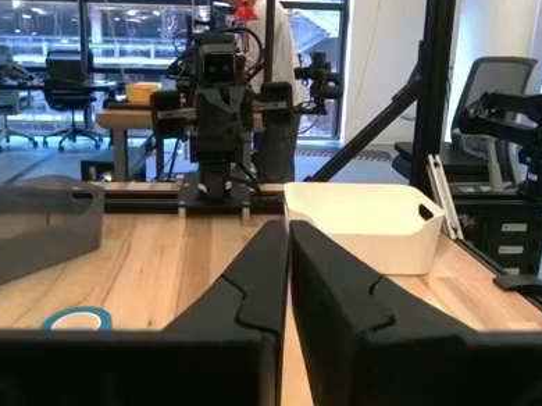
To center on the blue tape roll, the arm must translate left.
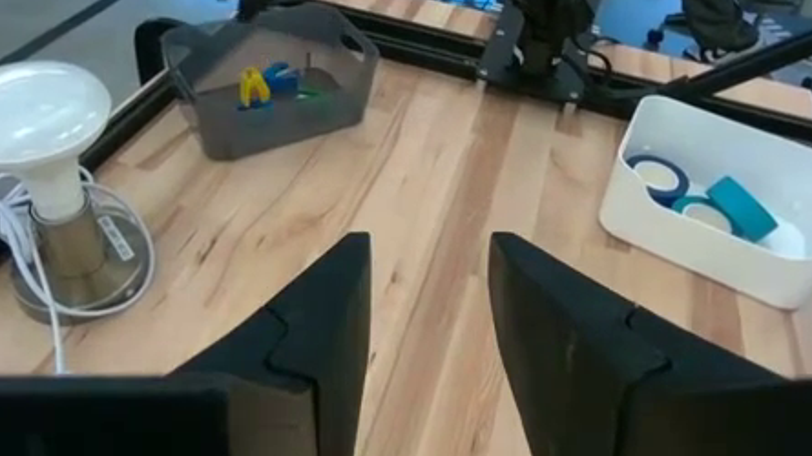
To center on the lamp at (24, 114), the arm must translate left.
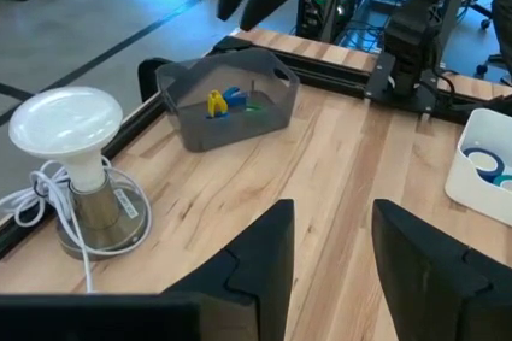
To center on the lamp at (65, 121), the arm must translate left.
